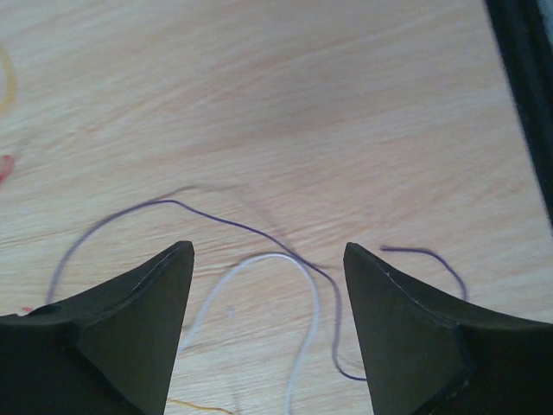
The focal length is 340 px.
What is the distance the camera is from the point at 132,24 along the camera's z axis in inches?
10.03

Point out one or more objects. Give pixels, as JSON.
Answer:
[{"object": "dark strand", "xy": [242, 226]}]

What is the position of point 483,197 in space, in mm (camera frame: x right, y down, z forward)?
(153, -5, 231)

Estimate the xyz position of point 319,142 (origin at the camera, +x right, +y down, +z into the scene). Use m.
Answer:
(0.038, -0.045, 0.242)

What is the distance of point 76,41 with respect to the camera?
0.259 meters

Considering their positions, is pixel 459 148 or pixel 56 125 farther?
pixel 56 125

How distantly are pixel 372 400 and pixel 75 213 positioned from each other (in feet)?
0.799

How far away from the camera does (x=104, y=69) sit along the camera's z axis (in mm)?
257

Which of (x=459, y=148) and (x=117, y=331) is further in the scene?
(x=459, y=148)

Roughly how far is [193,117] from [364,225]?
0.482ft

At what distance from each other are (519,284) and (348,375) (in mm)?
137

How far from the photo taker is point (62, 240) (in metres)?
0.262

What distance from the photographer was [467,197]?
0.232 meters

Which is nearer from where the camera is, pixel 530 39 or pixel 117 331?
pixel 117 331

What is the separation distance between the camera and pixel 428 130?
0.769 ft

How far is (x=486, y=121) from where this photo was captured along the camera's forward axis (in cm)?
23.0

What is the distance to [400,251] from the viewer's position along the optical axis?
0.237 m

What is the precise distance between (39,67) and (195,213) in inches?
6.50
